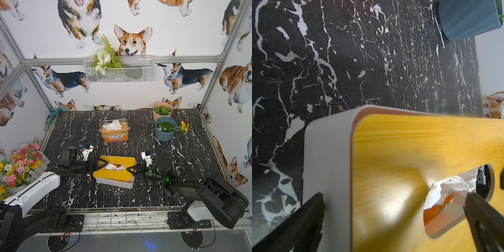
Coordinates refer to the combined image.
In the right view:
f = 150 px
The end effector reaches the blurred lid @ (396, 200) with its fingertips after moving 0.0 inches left, 0.4 inches up and 0.3 inches back.
